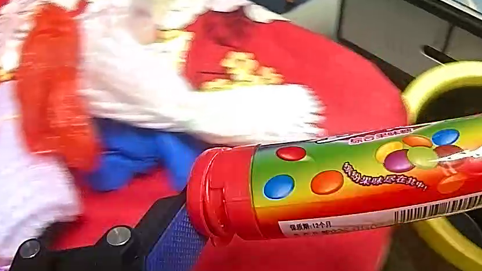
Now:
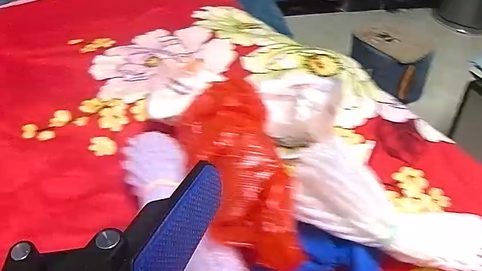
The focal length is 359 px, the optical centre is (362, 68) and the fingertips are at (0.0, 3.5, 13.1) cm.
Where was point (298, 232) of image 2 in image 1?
[95, 127]
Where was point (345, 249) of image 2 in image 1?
[151, 139]
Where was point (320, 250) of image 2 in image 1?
[129, 144]
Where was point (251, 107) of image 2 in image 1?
[61, 27]
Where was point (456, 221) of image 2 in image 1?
[269, 92]
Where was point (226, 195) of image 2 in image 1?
[25, 106]
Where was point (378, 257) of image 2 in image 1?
[190, 142]
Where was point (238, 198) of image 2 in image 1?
[31, 107]
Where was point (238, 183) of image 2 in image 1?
[31, 91]
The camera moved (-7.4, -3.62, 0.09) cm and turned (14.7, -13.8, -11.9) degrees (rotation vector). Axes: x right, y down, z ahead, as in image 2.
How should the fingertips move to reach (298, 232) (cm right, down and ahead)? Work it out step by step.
In image 1: (95, 127)
Lens distortion: too large to triangulate
Depth ≈ 18.4 cm
Right of the camera ≈ -3.6 cm
Down from the camera ≈ 9.2 cm
Offset = (right, down, depth) − fingertips = (-3.6, 9.2, 18.4) − (0.0, 3.5, 13.1) = (-3.6, 5.7, 5.3) cm
Would the fingertips close on that exact spot? no
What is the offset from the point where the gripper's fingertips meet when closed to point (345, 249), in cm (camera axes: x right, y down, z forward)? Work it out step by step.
In image 1: (151, 139)
Lens distortion: too large to triangulate
Depth ≈ 18.3 cm
Right of the camera ≈ -0.9 cm
Down from the camera ≈ 10.2 cm
Offset = (right, down, depth) − fingertips = (-0.9, 10.2, 18.3) − (0.0, 3.5, 13.1) = (-0.9, 6.7, 5.2) cm
Would the fingertips close on that exact spot? no
